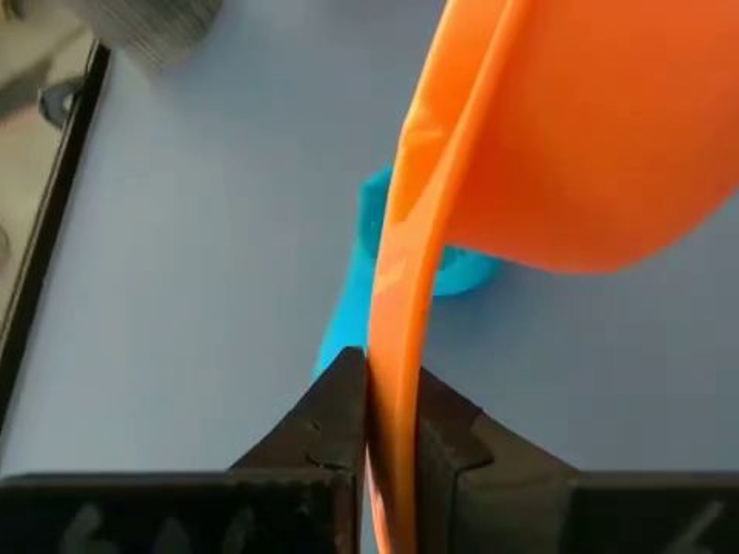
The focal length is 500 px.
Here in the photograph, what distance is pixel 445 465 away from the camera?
0.202 ft

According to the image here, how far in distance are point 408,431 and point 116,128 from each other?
0.543 metres

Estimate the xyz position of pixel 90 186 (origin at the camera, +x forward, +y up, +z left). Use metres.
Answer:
(0.487, 0.092, 0.286)

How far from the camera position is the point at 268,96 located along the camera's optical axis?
1.323 ft

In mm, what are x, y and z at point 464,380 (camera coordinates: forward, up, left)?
(243, -50, -45)

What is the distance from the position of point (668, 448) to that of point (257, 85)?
0.378 meters

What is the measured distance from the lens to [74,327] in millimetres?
408

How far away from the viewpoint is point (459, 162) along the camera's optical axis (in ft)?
0.252

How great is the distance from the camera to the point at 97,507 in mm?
34

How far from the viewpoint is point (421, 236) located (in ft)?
0.257

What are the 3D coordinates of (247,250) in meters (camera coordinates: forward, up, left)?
(0.345, 0.019, 0.086)

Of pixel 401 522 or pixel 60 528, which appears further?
pixel 401 522

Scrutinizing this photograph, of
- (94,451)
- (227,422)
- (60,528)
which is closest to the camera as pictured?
(60,528)

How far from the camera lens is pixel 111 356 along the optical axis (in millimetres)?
369

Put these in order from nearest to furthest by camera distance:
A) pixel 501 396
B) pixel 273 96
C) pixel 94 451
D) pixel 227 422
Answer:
pixel 501 396, pixel 227 422, pixel 94 451, pixel 273 96

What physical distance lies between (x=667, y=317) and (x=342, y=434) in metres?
0.197

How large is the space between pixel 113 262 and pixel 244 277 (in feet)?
0.526

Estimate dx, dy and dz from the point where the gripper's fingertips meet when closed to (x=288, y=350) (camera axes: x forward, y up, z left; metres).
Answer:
(0.186, -0.023, 0.049)

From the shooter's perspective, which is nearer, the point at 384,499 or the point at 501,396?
the point at 384,499

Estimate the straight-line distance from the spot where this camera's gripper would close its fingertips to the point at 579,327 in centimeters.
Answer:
15.2

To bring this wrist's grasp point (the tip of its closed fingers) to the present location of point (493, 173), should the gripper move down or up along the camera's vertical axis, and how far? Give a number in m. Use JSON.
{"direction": "up", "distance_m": 0.039}

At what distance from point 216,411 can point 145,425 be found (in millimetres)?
64

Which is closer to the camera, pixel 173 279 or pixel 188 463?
pixel 188 463

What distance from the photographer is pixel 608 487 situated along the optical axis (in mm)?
37

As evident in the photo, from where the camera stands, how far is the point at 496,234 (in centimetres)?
10.4

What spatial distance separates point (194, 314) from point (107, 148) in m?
0.270

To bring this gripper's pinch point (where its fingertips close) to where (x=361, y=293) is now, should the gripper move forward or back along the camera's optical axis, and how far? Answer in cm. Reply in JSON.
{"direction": "forward", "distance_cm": 13.7}
